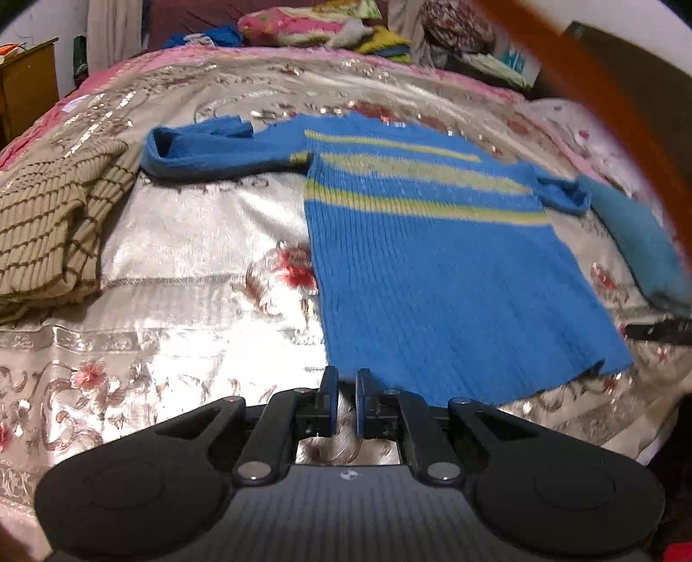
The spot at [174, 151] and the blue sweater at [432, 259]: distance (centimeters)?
28.1 cm
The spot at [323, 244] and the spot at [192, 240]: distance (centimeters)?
11.0 cm
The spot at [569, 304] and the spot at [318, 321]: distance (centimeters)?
26.5 cm
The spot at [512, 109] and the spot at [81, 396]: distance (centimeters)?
133.3 cm
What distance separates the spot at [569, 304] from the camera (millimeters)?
286 mm
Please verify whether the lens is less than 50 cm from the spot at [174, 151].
yes
